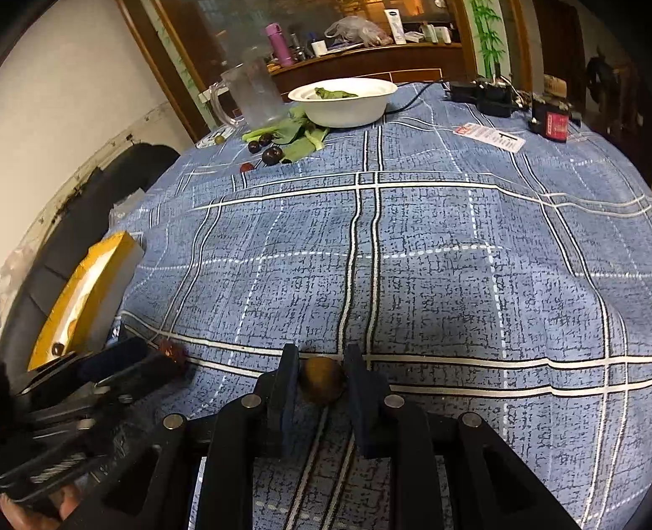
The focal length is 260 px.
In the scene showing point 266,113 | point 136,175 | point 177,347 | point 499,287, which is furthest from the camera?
point 136,175

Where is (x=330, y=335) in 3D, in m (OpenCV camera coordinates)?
(0.002, 0.038, 0.136)

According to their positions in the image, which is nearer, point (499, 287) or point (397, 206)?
point (499, 287)

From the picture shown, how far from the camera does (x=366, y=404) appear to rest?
0.076 m

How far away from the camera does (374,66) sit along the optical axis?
2.505 ft

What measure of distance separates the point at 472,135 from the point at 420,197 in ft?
0.508

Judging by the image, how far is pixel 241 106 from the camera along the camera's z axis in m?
0.388

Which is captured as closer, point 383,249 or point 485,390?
point 485,390

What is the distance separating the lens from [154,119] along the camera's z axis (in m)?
1.180

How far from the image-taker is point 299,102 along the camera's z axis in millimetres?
293

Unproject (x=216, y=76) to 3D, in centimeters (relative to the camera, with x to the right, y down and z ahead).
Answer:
(-57.4, -104.1, 102.6)

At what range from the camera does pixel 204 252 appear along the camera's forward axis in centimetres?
22.2

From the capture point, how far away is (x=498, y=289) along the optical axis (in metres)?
0.120

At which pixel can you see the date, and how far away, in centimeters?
[171,350], 14.4 centimeters

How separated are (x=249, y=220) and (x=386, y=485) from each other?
0.227 meters

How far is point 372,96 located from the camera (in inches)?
10.31

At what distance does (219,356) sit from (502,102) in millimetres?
456

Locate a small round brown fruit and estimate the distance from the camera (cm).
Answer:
(322, 385), 10.7 cm

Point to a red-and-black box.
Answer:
[551,123]

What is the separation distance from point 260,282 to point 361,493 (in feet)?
0.479
